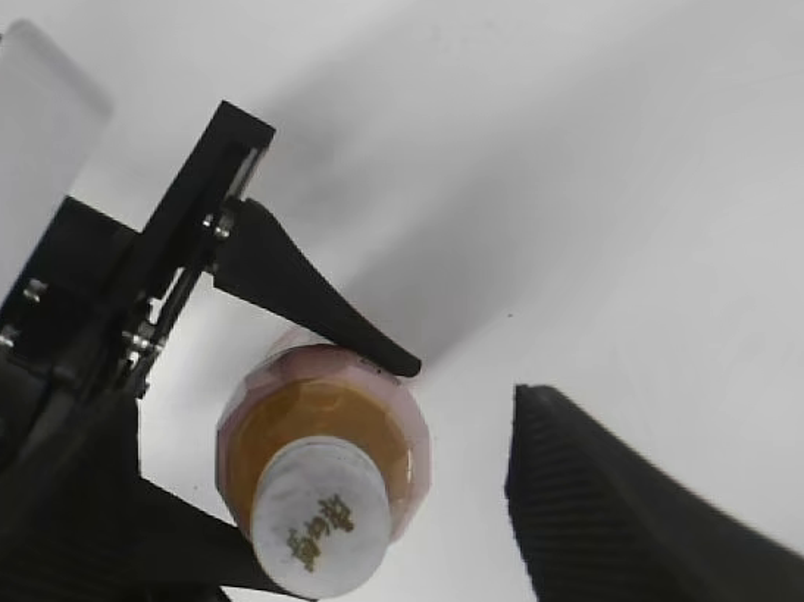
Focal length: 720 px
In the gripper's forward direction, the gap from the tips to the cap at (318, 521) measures 1.6 cm.
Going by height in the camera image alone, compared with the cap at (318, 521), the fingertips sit higher.
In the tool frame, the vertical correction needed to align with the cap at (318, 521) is 3.1 cm down.
